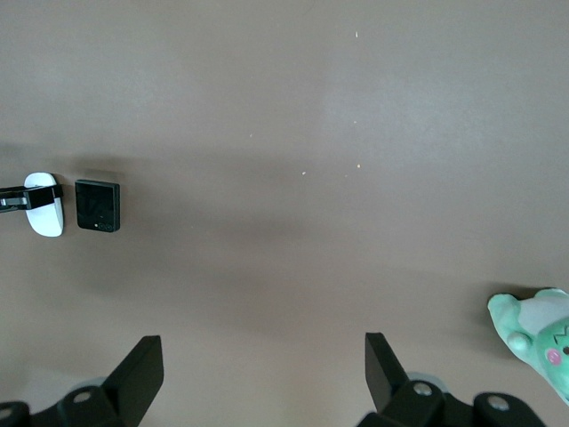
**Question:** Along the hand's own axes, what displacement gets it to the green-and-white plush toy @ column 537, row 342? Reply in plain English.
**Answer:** 307 mm right, 116 mm down and 220 mm forward, relative to the hand.

